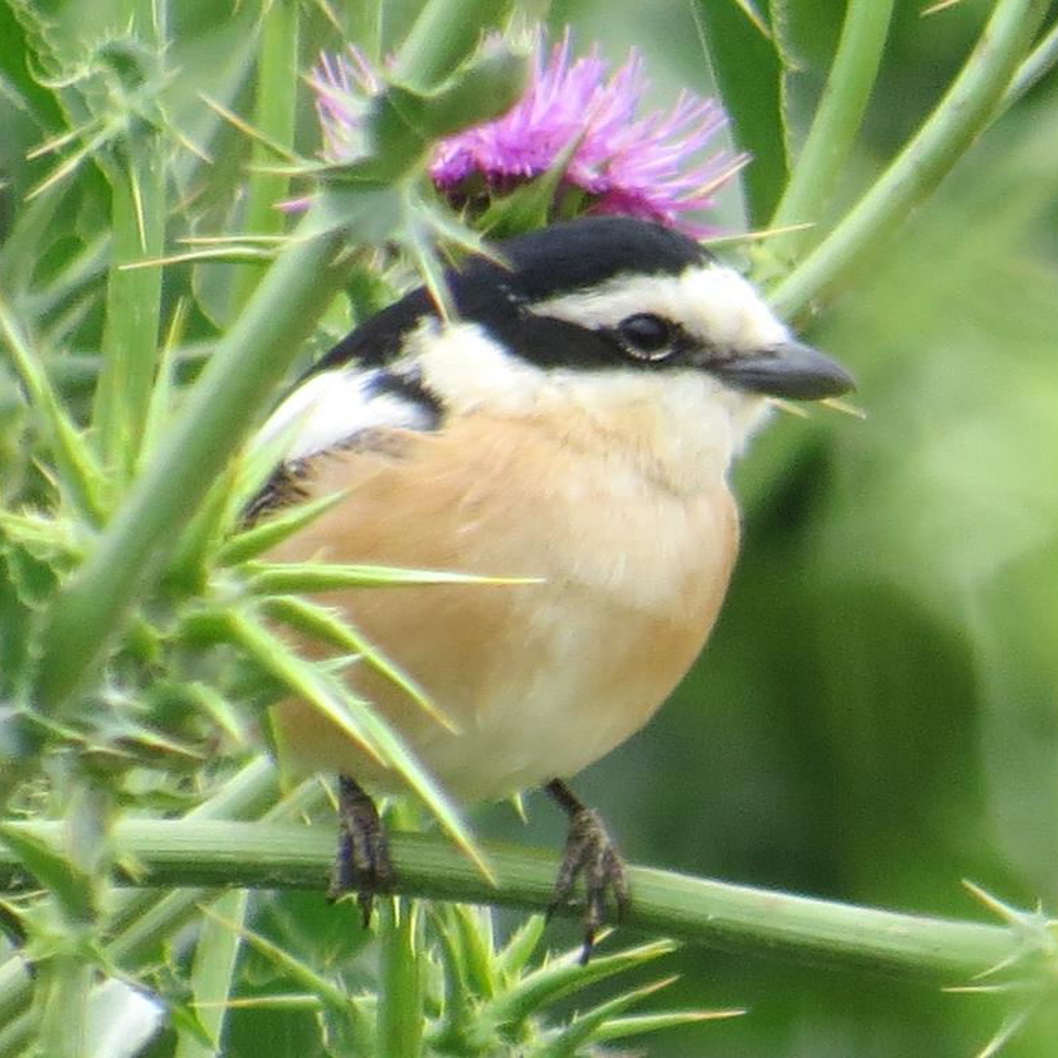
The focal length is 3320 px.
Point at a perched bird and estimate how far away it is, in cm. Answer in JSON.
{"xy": [544, 498], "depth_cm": 32.8}
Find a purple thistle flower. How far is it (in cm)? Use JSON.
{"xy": [555, 126], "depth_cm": 33.2}
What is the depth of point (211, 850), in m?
0.26
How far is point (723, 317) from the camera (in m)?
0.33
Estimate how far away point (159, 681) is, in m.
0.23
